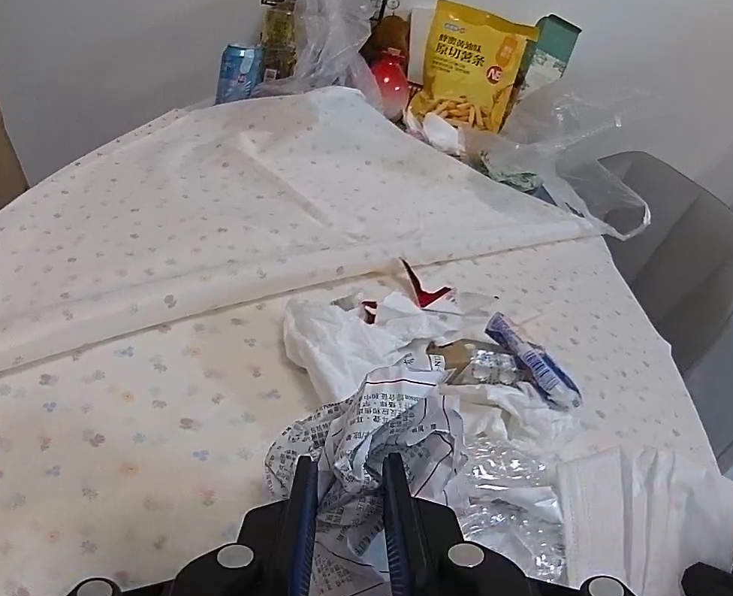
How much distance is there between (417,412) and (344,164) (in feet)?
1.59

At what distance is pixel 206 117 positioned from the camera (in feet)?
1.94

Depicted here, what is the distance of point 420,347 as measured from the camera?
24.9cm

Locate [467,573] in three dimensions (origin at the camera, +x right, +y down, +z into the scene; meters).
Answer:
(0.018, 0.046, 0.068)

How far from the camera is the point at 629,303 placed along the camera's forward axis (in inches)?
19.59

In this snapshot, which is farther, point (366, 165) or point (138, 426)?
point (366, 165)

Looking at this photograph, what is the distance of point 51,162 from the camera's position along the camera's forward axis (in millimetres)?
1160

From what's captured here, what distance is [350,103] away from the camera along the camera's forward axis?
1.904 ft

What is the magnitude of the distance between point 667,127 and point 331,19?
91.3 cm

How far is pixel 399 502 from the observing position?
0.09 metres

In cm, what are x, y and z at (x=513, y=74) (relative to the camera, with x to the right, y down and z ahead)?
(29.1, -44.8, 81.0)

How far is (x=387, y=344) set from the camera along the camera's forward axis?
240 mm

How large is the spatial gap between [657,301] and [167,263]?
2.737 feet

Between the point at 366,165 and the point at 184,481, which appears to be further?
the point at 366,165

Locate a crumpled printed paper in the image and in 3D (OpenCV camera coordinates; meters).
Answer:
(390, 419), at (0.007, 0.032, 0.121)

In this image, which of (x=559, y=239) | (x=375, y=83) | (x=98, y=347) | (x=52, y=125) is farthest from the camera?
(x=52, y=125)

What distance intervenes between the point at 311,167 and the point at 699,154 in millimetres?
1141

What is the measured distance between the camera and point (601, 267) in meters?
0.56
